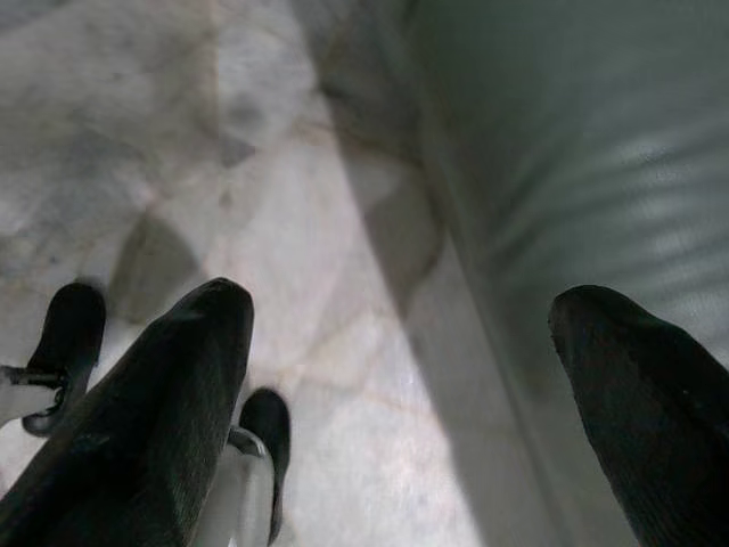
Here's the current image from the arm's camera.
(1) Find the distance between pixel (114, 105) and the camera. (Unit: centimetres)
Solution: 66.8 centimetres
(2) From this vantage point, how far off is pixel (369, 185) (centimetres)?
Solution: 69.6 centimetres
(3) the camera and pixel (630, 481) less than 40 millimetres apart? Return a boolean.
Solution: false
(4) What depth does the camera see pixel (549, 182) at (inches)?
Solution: 10.0 inches
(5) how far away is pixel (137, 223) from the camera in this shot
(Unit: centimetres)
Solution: 65.7 centimetres
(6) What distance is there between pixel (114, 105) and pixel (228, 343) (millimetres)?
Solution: 713 millimetres
